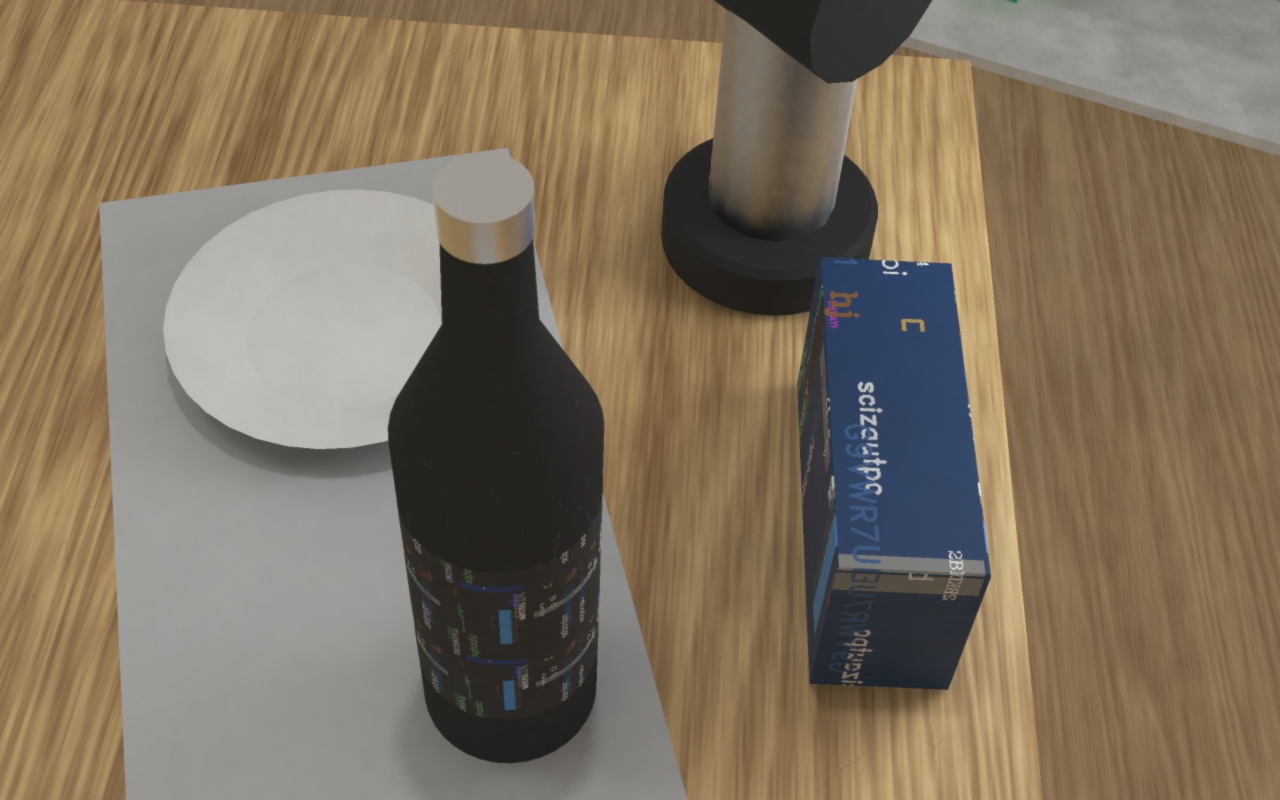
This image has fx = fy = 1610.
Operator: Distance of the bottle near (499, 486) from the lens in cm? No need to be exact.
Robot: 54 cm
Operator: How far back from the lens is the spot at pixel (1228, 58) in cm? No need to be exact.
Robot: 196 cm
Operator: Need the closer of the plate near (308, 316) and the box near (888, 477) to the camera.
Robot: the box
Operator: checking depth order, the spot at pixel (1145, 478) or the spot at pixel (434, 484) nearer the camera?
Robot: the spot at pixel (434, 484)
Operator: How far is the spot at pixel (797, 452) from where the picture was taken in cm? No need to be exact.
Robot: 80 cm
